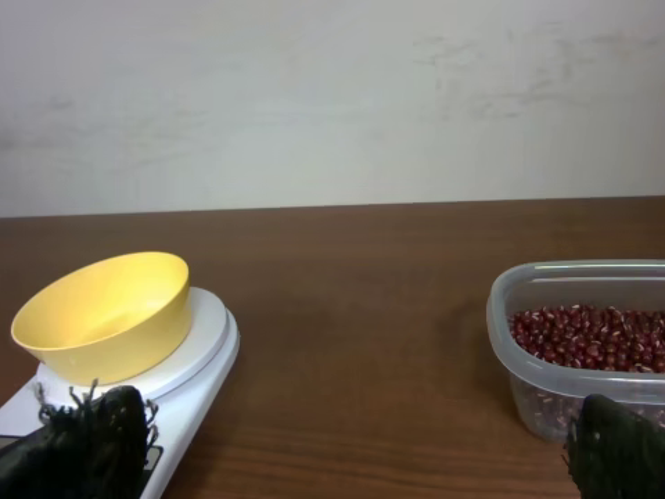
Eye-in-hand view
- nearer the camera? the surface at (464, 383) or the surface at (101, 153)
- the surface at (464, 383)
- nearer the camera? the surface at (277, 356) or the surface at (604, 449)
- the surface at (604, 449)
- nearer the camera? the surface at (197, 315) or the surface at (491, 96)
- the surface at (197, 315)
- I want to know how far the surface at (491, 96) is from the surface at (277, 356).
- about 39.2 centimetres
- Tell me how far into the scene the surface at (632, 200) sits, measured from the camera.
- about 53.8 centimetres
- dist the surface at (632, 200) to the surface at (197, 315)?
- about 52.7 centimetres
- How far is the surface at (604, 449) away from the surface at (464, 383)?
- about 25.4 centimetres
